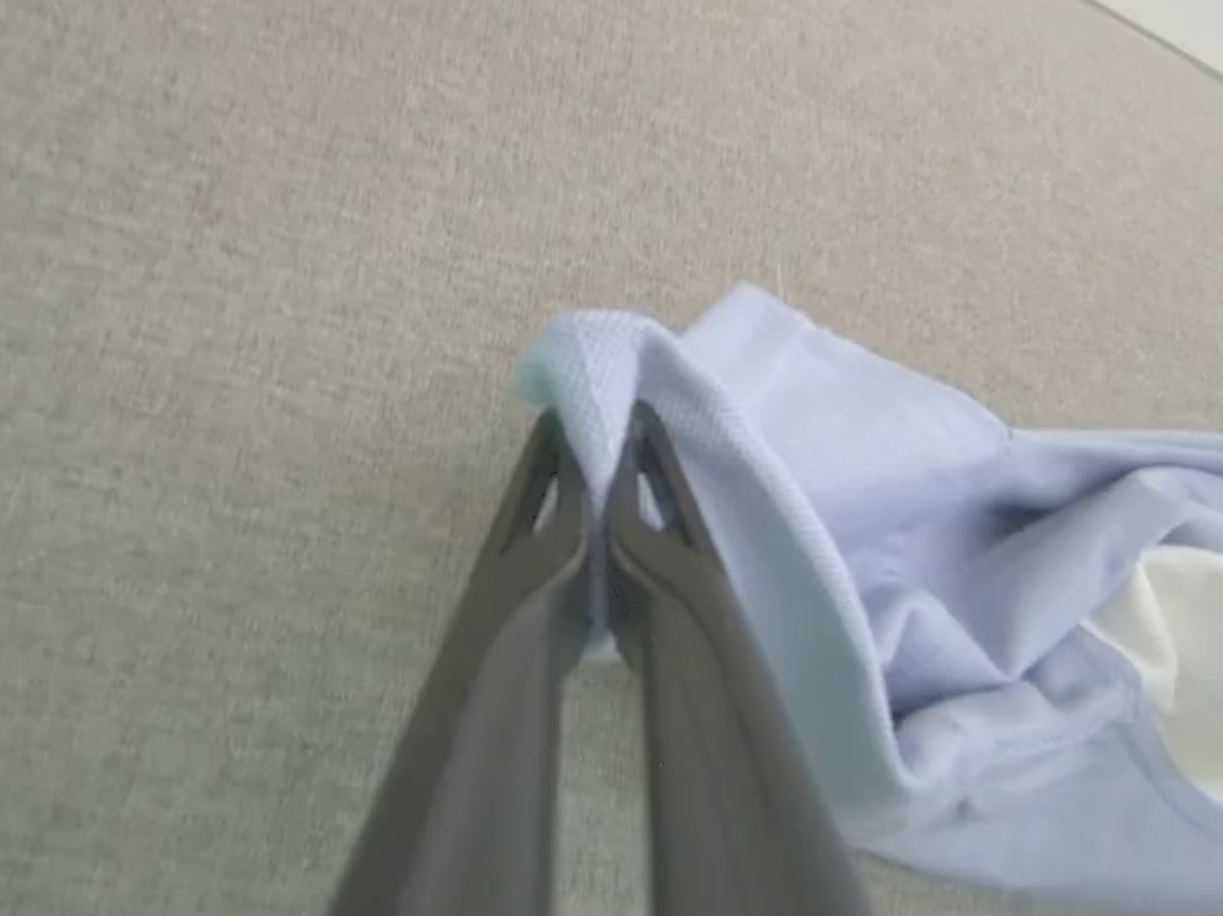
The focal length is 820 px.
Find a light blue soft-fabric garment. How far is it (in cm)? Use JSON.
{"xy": [931, 534], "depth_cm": 19.6}
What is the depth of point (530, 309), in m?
0.191
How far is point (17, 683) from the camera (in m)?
0.128
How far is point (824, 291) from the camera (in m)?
0.228
